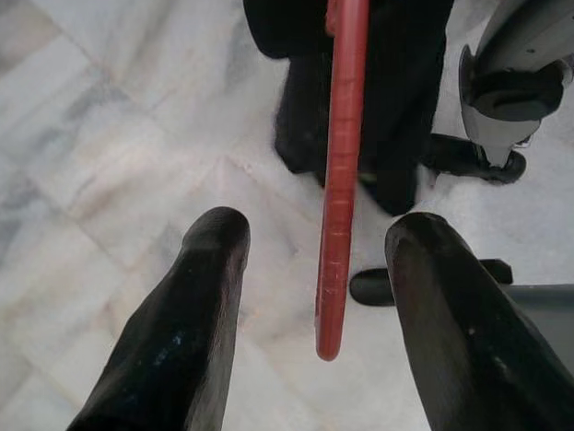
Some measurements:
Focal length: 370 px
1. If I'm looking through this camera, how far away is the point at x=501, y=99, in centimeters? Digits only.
34.9
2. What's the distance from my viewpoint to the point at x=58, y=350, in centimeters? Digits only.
73.3
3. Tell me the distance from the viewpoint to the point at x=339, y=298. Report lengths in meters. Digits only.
0.106
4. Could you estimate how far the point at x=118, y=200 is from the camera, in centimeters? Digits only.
75.5
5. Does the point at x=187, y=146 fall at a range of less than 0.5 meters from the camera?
no
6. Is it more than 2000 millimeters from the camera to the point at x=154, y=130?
no
